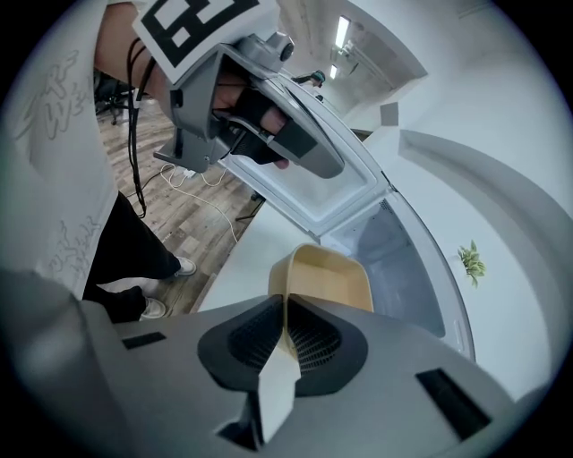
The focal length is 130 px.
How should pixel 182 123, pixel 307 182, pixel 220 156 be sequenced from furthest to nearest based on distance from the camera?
pixel 307 182 → pixel 220 156 → pixel 182 123

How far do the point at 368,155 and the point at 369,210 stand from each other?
131 mm

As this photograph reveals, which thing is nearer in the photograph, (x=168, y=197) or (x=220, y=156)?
(x=220, y=156)

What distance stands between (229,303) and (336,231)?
1.016 ft

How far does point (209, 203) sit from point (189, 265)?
1.906 ft

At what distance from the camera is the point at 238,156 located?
0.295 metres

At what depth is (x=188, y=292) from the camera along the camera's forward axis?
682mm

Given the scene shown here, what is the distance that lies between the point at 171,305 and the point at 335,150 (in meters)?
0.997

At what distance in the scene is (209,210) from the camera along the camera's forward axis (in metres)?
1.056

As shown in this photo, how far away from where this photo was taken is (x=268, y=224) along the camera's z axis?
0.318m

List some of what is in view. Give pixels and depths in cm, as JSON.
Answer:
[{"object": "container", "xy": [333, 275], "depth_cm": 16.6}]

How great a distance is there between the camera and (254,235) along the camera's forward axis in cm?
27.7

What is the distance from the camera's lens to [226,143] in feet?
0.330

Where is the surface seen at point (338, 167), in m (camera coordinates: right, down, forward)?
(0.049, -0.053, 0.111)

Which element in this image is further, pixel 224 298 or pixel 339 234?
pixel 339 234

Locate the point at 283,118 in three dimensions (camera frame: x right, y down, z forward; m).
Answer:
(-0.001, -0.072, 0.076)

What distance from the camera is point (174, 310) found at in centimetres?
57.3

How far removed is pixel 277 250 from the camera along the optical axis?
0.291 metres
